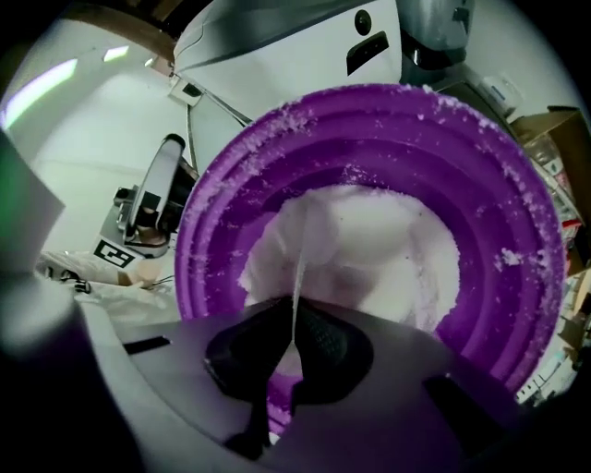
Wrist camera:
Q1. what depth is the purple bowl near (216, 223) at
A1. Approximately 66 mm

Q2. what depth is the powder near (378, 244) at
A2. Approximately 77 mm

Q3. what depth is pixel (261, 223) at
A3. Approximately 93 mm

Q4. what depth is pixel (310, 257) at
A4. Approximately 106 mm

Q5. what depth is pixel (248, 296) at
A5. Approximately 99 mm

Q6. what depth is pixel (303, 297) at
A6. Approximately 103 mm

